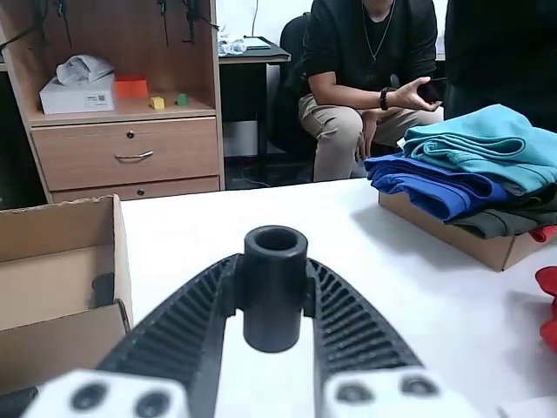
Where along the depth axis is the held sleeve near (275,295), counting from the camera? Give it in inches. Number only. 4.8
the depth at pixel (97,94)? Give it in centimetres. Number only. 103.0
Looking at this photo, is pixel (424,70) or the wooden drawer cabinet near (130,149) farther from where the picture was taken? pixel (424,70)
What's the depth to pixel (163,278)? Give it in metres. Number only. 0.330
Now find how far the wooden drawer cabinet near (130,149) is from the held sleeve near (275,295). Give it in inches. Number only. 39.7
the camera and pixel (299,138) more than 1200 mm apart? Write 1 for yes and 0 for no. 1
